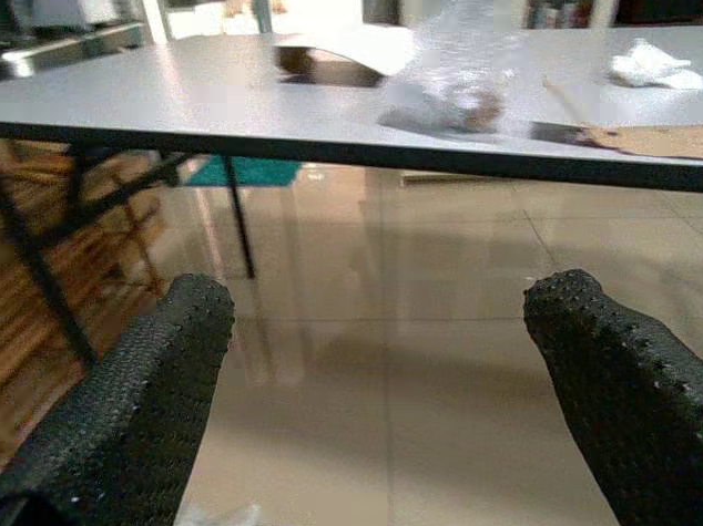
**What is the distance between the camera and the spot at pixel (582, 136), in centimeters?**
About 37 cm.

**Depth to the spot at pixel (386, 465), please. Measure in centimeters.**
The spot at pixel (386, 465) sits about 85 cm away.

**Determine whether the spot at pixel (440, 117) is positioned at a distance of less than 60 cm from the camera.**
yes

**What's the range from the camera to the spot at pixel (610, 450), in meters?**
Looks like 0.07 m.

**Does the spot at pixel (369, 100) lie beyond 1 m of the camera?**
no

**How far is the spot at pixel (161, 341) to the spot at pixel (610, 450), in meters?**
~0.08 m

